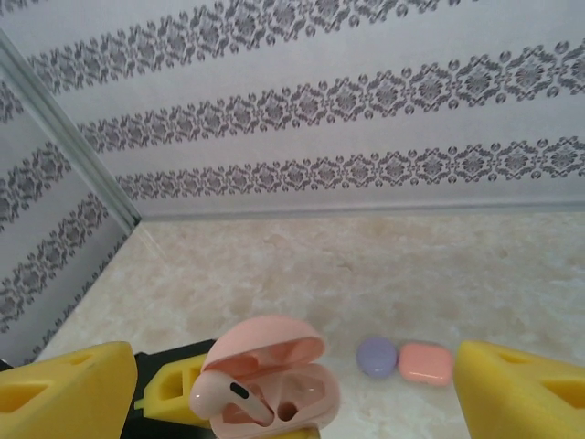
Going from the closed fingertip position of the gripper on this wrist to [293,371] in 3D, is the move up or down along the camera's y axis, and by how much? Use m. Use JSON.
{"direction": "down", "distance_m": 0.022}

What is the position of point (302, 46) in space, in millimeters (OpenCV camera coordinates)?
(13, -250, 505)

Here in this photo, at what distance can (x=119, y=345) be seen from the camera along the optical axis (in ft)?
0.287

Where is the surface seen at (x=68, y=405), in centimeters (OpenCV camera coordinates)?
(-4.3, 3.5, 6.8)

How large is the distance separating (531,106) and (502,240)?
189mm

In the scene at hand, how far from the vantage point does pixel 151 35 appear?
21.74 inches

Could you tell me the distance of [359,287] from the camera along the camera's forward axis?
1.769 ft

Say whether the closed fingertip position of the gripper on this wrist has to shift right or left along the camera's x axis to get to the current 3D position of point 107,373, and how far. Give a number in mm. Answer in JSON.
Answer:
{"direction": "left", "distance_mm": 43}

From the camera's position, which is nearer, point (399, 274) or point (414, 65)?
point (414, 65)

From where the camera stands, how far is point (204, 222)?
768 millimetres

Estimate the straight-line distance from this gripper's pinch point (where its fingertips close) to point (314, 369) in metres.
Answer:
0.050

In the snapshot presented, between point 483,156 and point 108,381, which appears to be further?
point 483,156

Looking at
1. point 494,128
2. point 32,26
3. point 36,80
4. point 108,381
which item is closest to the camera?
point 108,381

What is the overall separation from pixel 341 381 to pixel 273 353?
35.4 centimetres

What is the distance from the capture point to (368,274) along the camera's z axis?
21.70 inches

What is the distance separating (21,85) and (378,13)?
2.096 ft

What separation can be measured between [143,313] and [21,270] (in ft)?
0.846

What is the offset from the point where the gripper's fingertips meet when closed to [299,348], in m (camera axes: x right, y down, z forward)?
(0.002, 0.012, 0.041)

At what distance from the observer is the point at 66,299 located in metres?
0.740

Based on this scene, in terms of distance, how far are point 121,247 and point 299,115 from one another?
566mm

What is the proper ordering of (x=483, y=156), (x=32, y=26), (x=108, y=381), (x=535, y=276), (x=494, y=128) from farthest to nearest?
(x=32, y=26)
(x=483, y=156)
(x=494, y=128)
(x=535, y=276)
(x=108, y=381)

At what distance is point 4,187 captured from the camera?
63.7cm

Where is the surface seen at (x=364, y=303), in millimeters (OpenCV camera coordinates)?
(103, 115, 517)

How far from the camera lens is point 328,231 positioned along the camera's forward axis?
643 mm

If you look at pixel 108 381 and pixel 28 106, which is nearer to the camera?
pixel 108 381

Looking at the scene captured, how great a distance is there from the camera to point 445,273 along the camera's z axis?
1.685 ft

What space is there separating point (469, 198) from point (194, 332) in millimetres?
503
